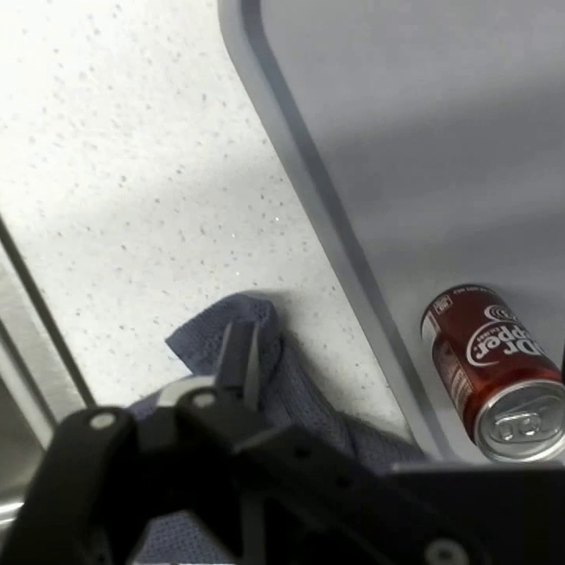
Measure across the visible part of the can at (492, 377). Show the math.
Actual size ≈ 5.2 cm
Edges: (452, 399), (543, 350)
Apparent size = √((543 - 452)² + (399 - 350)²) = 103 px
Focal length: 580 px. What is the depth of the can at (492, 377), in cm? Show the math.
Depth = focal length · actual size / apparent size = 580 · 5.2 / 103 = 29.3 cm
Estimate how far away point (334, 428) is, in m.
0.367
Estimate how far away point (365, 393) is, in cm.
39.4
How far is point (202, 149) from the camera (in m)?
0.315
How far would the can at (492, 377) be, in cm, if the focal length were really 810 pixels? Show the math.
Depth = focal length · actual size / apparent size = 810 · 5.2 / 103 = 40.9 cm
